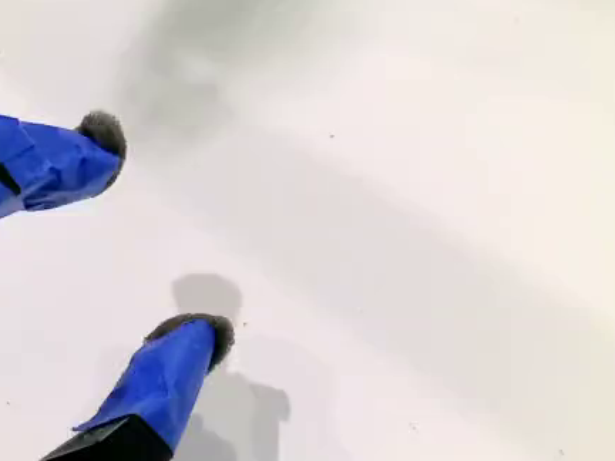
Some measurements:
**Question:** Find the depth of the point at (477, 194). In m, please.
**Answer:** Roughly 0.169 metres from the viewpoint.

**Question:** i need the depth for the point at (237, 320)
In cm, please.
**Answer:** Looks like 16.7 centimetres.

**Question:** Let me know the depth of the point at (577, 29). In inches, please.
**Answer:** About 7.0 inches.

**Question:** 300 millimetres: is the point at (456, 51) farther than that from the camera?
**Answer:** nope

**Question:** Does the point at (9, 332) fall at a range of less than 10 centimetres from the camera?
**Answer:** nope

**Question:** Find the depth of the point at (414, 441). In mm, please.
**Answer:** It's about 154 millimetres away.

